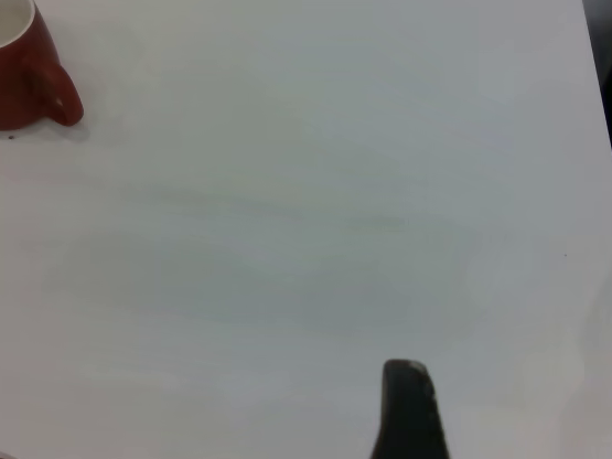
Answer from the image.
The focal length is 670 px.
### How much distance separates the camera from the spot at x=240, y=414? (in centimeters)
I'd say 45.8 cm.

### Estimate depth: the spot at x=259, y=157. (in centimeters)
Somewhere near 57.1 cm.

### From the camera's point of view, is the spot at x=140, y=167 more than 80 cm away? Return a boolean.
false

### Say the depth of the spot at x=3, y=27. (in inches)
About 21.2 in.

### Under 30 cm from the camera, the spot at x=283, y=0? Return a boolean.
false

